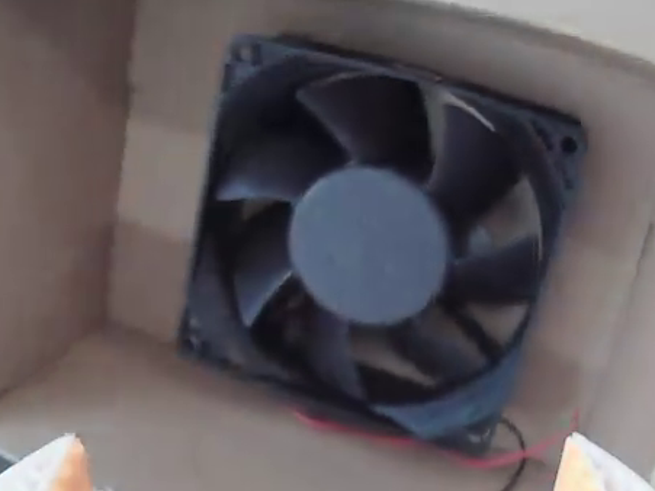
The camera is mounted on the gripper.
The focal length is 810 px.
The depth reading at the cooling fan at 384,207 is 19.2 cm.
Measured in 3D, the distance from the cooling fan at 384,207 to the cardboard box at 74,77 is 9.2 cm.
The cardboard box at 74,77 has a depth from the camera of 20.0 cm.
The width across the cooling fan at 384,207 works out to 9.0 cm.
